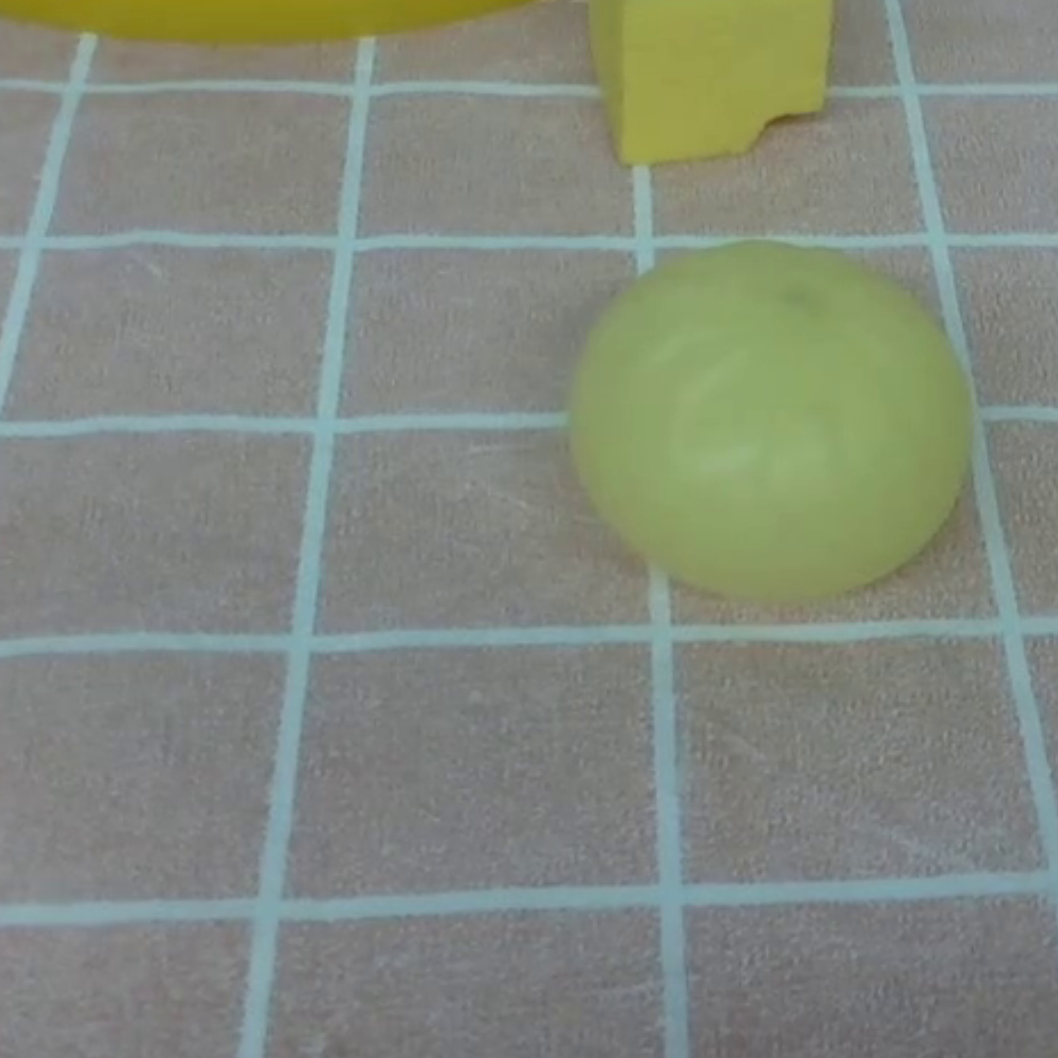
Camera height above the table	0.222 meters.
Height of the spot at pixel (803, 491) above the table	0.028 meters.
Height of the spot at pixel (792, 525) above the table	0.023 meters.
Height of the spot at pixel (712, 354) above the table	0.035 meters.
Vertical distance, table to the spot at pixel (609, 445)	0.024 meters.
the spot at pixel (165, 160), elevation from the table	0.000 meters.
